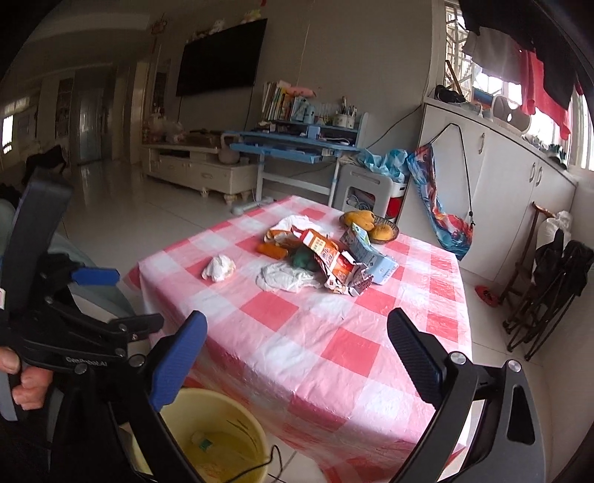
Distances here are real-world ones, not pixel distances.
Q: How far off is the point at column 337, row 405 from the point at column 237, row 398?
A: They're about 19.5 cm apart.
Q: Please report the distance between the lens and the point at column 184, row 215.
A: About 147.8 cm from the camera.
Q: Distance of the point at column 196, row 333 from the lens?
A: Its depth is about 9.6 cm.
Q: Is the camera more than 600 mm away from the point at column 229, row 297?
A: no
